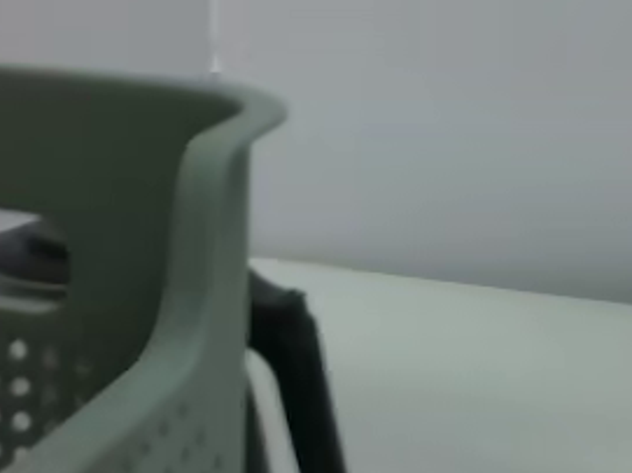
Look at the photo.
**How far off is the black handle at column 299, row 427 from whoever took this picture, in centimeters? Roughly is fine.**
47cm

**The black handle at column 299, row 427 to point column 593, row 110, how far, in centimeters? Roughly is fine.**
42cm

**Point column 628, row 329 — depth, in centimeters? Roughly is fine.**
77cm

**Estimate the camera's range to point column 511, row 283. Give it in centimeters. Roughly is fine.**
87cm

**How far apart are point column 404, row 78 and point column 101, row 332 in real space, point to point, in centimeters? Roughly is fine.**
52cm

**From the viewpoint of this shot, is point column 404, row 78 under 40cm away?**
no

**what depth is point column 616, row 103 at
Give it in centimeters. Roughly is fine.**
82cm

